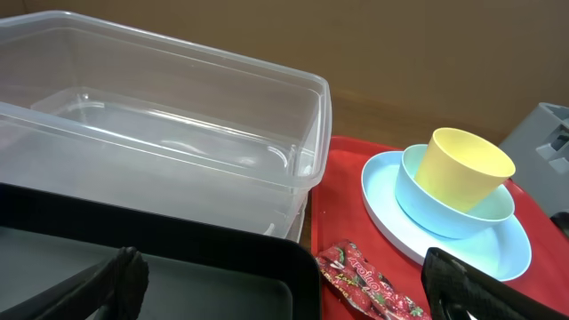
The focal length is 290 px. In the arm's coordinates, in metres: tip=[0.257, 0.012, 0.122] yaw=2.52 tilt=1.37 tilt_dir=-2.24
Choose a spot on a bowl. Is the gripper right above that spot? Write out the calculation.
Bowl: at (455, 225)
Going straight down, the gripper lands: below the image
Error right in the image ≈ 0.194 m
Error up in the image ≈ 0.129 m
Image right, in the arm's axes = (cos(yaw), sin(yaw)) = (cos(2.52), sin(2.52)) = (-0.813, 0.582)
Image up, in the arm's axes = (-sin(yaw), cos(yaw)) = (-0.582, -0.813)
Move = error right × image right + error up × image up = 0.194 × (-0.813, 0.582) + 0.129 × (-0.582, -0.813) = (-0.233, 0.008) m
Goal = tip + move = (0.257, 0.012) + (-0.233, 0.008) = (0.024, 0.020) m
Distance to move = √((-0.233)² + 0.008²) = 0.233 m
Lined up (within 0.02 m)? 0.233 ≥ 0.02, so no
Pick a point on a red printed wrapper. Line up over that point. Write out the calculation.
Red printed wrapper: at (370, 293)
Going straight down, the gripper lands: below the image
Error right in the image ≈ 0.096 m
Error up in the image ≈ 0.060 m
Image right, in the arm's axes = (cos(yaw), sin(yaw)) = (cos(2.52), sin(2.52)) = (-0.813, 0.582)
Image up, in the arm's axes = (-sin(yaw), cos(yaw)) = (-0.582, -0.813)
Move = error right × image right + error up × image up = 0.096 × (-0.813, 0.582) + 0.060 × (-0.582, -0.813) = (-0.113, 0.007) m
Goal = tip + move = (0.257, 0.012) + (-0.113, 0.007) = (0.144, 0.019) m
Distance to move = √((-0.113)² + 0.007²) = 0.113 m
Lined up before the move (within 0.02 m)? 0.113 ≥ 0.02, so no
